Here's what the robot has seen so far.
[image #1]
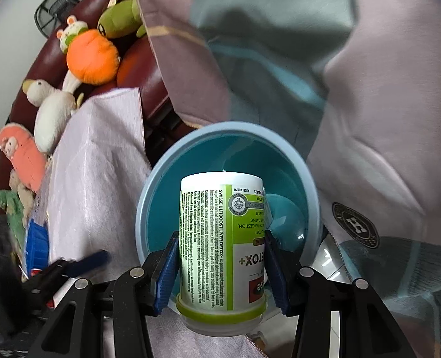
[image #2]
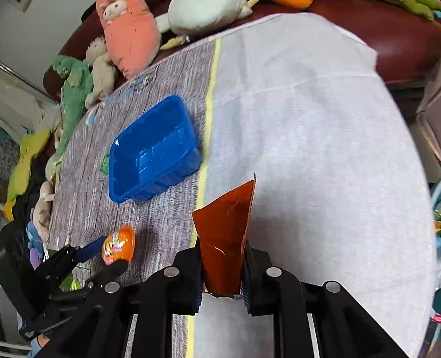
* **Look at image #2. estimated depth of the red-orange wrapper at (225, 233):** 9.9 cm
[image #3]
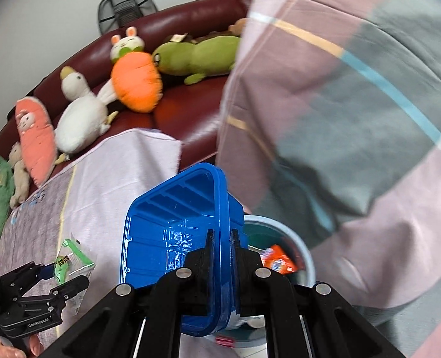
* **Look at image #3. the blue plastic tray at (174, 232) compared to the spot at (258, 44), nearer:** the blue plastic tray at (174, 232)
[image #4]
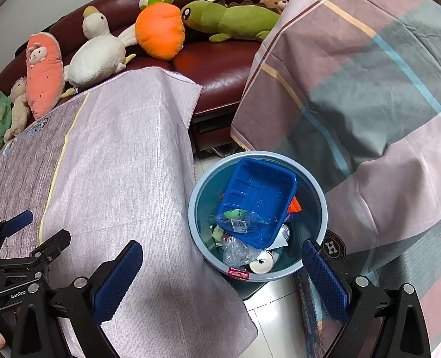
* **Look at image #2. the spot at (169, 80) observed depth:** 37.6 cm
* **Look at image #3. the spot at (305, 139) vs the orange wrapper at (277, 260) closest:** the spot at (305, 139)
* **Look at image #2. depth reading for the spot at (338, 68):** 20.4 cm
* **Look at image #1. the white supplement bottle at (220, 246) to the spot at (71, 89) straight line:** 103.4 cm
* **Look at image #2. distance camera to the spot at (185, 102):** 31.7 cm
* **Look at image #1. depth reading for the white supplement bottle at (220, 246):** 8.8 cm
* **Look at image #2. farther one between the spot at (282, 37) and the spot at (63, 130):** the spot at (63, 130)
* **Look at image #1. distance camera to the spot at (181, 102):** 34.7 cm
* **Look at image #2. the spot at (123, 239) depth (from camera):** 18.7 cm
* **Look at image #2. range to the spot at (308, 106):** 20.6 cm
